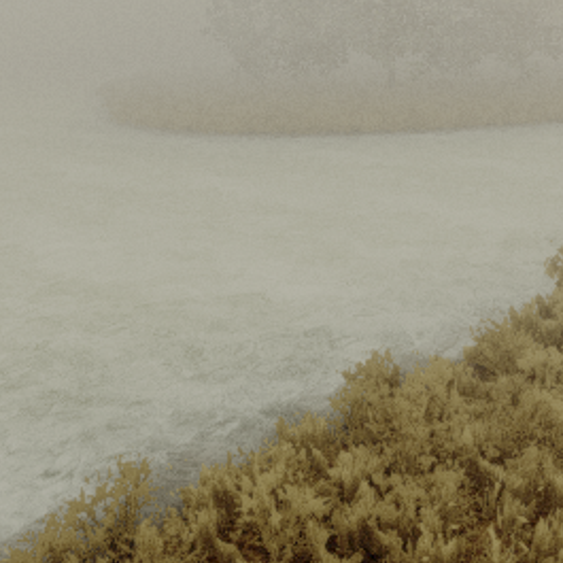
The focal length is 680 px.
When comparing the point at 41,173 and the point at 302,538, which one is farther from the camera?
the point at 41,173

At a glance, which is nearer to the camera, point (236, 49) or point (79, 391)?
point (79, 391)

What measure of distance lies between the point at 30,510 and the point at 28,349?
362 cm

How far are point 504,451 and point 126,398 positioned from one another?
151 inches

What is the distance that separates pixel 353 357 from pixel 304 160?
42.9 ft

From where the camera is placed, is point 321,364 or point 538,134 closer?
point 321,364

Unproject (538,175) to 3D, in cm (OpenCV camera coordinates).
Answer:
(668, -275, 1716)

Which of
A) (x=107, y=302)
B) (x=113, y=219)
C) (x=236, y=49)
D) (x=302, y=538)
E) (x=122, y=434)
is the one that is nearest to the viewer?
(x=302, y=538)

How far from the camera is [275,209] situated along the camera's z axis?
14933 mm

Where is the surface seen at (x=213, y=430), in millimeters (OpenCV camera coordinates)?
(-604, 1366, 6299)

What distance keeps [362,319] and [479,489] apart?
383 centimetres

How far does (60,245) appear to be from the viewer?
1302 cm

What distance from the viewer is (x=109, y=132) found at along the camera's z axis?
86.8ft

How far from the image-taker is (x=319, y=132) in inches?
956

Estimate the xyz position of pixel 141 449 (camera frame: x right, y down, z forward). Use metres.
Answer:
(-1.21, 1.47, 6.05)

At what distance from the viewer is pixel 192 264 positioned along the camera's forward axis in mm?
11657

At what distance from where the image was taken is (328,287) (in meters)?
10.1

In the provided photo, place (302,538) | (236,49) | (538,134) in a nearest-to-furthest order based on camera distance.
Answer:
(302,538), (538,134), (236,49)

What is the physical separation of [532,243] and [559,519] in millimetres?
7864

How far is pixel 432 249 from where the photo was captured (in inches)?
458

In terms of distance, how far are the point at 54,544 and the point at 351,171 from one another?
15.4m

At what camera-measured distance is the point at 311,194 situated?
16067 mm
